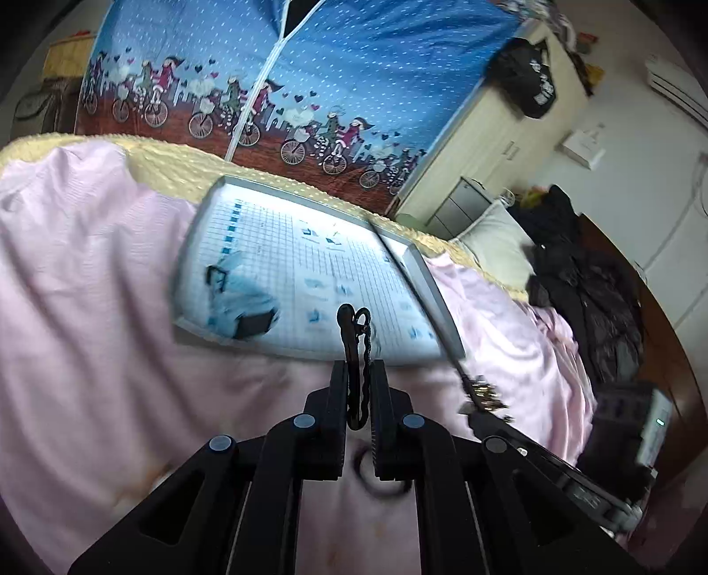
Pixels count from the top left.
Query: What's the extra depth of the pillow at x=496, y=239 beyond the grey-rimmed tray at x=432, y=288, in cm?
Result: 46.0 cm
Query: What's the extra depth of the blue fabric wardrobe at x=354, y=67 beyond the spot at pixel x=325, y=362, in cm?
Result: 42.0 cm
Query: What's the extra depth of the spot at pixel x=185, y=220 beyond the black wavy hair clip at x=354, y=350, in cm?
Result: 13.6 cm
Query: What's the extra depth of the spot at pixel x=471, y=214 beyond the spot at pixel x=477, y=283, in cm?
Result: 56.4 cm
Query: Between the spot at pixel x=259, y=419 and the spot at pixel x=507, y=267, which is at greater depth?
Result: The spot at pixel x=507, y=267
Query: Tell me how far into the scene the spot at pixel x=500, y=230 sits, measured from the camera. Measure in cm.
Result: 90.4 cm
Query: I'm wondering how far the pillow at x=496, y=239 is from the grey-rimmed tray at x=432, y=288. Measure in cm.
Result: 63.9 cm
